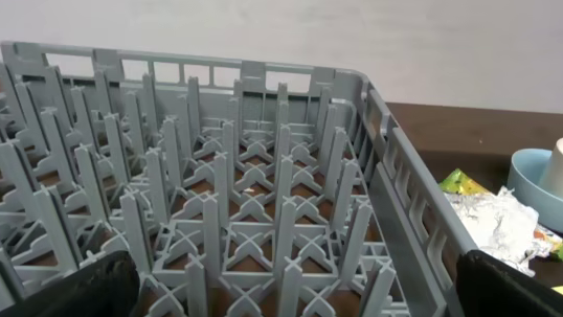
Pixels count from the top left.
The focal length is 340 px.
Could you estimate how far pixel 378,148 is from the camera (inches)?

The camera sees pixel 378,148 at a depth of 14.6 inches.

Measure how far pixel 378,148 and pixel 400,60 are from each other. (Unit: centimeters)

The 3D distance between pixel 378,148 and pixel 400,60 comes to 30.7 centimeters.

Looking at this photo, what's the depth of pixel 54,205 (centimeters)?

The depth of pixel 54,205 is 23.3 centimeters.

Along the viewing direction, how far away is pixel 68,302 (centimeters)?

The distance from the camera to pixel 68,302 is 7.2 centimeters.

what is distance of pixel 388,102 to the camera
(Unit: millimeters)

The depth of pixel 388,102 is 647 millimeters.

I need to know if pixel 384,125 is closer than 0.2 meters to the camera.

no

